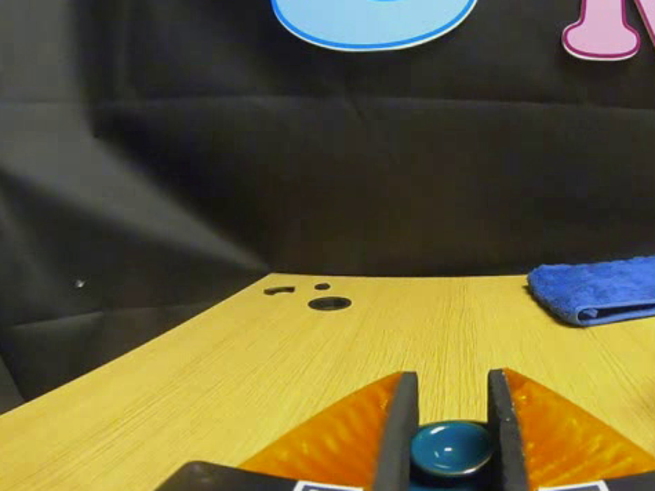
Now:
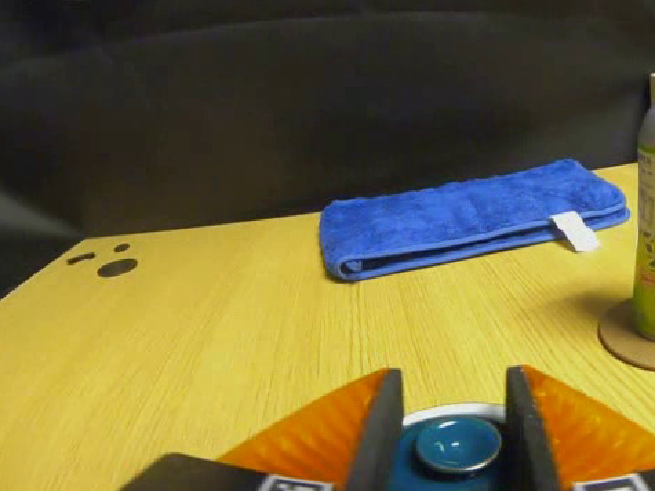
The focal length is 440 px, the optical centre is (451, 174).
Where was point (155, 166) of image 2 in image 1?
[375, 213]
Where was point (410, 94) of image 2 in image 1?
[614, 176]
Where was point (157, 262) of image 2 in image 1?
[371, 302]
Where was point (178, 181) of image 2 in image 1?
[395, 230]
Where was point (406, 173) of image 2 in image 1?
[599, 245]
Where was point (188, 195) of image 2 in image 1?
[400, 244]
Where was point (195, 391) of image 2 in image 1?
hidden
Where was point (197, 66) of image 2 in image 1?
[438, 131]
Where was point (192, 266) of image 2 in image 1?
[416, 308]
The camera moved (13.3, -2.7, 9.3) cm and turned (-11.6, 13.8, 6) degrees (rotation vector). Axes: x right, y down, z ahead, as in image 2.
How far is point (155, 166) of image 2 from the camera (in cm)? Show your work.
In image 1: (375, 213)
Lens distortion: too large to triangulate
Depth: about 48.0 cm
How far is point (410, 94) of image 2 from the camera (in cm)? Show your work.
In image 1: (614, 176)
Lens distortion: too large to triangulate
Depth: about 55.9 cm
